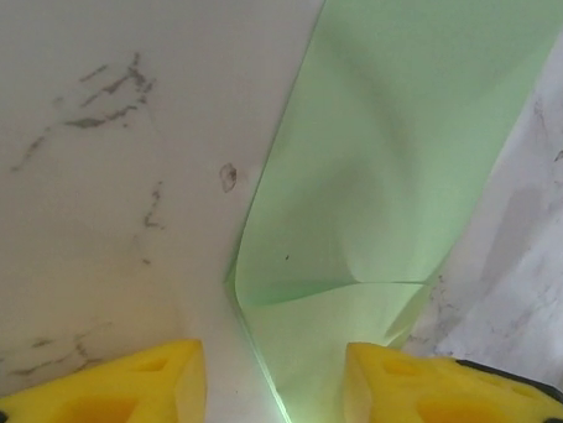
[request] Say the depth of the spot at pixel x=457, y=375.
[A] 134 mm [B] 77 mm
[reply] B
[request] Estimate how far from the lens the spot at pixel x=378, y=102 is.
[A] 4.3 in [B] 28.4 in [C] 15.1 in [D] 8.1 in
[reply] A
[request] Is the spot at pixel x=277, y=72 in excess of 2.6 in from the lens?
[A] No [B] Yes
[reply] B
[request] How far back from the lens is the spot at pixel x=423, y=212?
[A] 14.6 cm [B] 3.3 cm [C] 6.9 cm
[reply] A
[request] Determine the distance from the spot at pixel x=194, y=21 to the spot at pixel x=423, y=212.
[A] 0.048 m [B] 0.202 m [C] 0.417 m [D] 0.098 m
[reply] D
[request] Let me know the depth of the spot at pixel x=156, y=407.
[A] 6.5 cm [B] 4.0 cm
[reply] A
